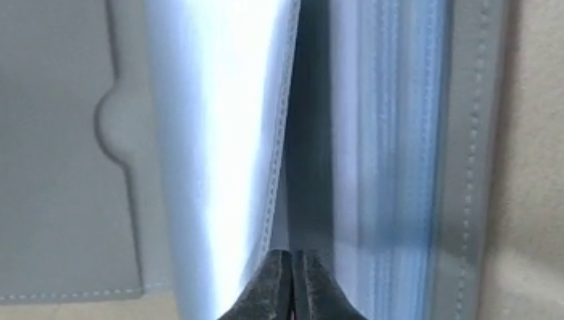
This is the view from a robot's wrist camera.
### Is the spot at pixel (256, 16) nearer than 6 centimeters to the camera or not? Return a boolean.
False

### Is the spot at pixel (29, 216) nearer than 10 centimeters to the camera or not? Return a boolean.
False

### Is the spot at pixel (188, 95) nearer than 40 centimeters to the camera or not? Return a boolean.
True

### Is the spot at pixel (441, 205) nearer than 20 centimeters to the camera or not? Return a boolean.
True

### Is the spot at pixel (357, 47) nearer than 7 centimeters to the camera or not? Return a boolean.
False

### Is the spot at pixel (325, 127) nearer than 20 centimeters to the camera or not? Return a boolean.
True

### Distance of the spot at pixel (375, 18) from the lens? I need it in cm.
Approximately 13.9 centimeters.

### How far apart, point to point, are the spot at pixel (357, 47) and the spot at pixel (441, 205)? I need it in cm.
Approximately 3.9 centimeters.

